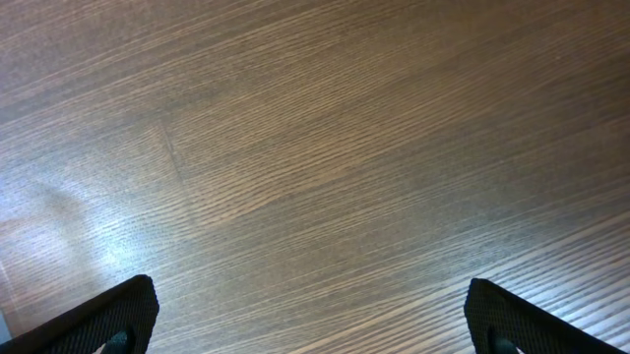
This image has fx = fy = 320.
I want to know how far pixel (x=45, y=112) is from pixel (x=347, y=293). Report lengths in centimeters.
30 cm.
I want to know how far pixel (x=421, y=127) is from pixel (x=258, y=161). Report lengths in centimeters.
14 cm.
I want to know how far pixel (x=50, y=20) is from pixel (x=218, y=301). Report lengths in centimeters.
28 cm.
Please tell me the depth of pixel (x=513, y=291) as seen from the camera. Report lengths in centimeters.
26 cm.
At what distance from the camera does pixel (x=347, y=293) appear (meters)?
0.26 m.
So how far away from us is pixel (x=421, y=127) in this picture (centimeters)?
26 cm.
